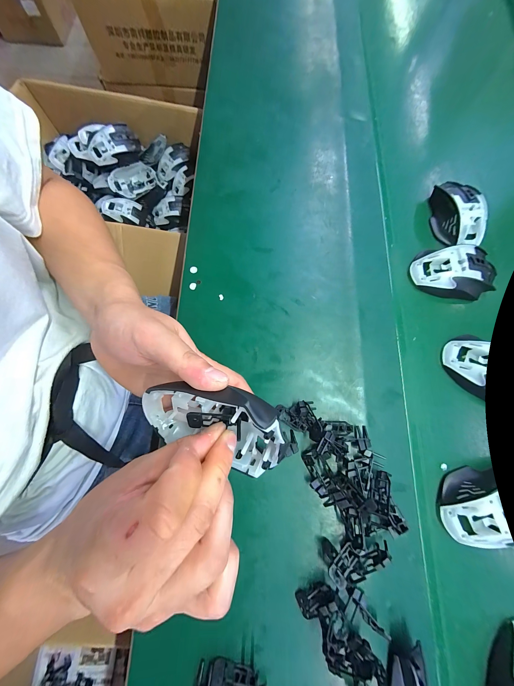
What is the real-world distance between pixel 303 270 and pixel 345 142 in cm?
25.8

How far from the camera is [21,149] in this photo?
0.238 m

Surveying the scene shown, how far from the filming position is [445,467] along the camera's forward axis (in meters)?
0.278

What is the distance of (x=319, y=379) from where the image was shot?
11.89 inches

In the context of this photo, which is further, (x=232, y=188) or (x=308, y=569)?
(x=232, y=188)

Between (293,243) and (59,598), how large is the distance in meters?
0.420

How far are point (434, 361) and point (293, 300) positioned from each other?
0.676 feet

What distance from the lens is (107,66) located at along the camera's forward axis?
820 mm

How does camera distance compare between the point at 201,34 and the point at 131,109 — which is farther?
the point at 201,34

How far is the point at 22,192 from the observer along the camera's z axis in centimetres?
23.4

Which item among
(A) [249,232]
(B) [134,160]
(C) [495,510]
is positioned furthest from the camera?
(B) [134,160]

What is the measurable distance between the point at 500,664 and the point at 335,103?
0.772 meters

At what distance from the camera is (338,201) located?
0.368m

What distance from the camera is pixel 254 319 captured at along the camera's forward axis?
12.72 inches

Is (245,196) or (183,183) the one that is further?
(183,183)

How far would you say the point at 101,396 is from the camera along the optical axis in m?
0.306

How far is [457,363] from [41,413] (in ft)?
1.578

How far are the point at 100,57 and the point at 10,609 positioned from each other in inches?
54.03

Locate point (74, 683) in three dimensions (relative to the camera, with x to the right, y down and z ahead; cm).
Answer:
(-44.0, 82.2, 56.7)

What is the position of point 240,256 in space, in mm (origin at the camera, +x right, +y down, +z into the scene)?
(-25, -128, 348)

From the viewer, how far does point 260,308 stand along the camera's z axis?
328 millimetres

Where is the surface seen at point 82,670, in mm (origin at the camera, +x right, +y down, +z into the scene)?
(-429, 806, 578)

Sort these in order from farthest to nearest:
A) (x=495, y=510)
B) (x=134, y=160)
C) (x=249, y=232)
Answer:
(x=134, y=160), (x=249, y=232), (x=495, y=510)
